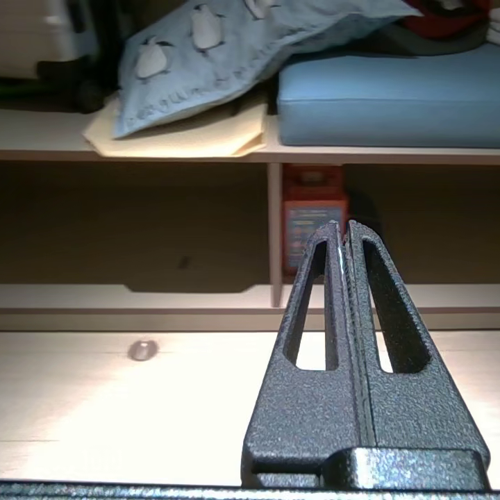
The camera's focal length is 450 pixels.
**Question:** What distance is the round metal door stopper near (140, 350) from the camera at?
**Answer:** Roughly 952 mm

